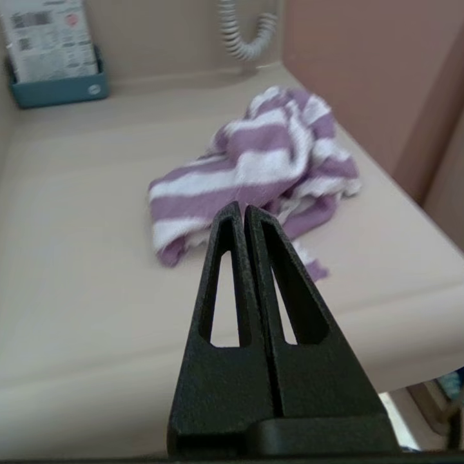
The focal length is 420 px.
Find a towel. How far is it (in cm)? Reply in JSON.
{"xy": [253, 170], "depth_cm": 30.8}
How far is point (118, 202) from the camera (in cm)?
36.7
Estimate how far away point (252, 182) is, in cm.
30.7
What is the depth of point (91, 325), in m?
0.28
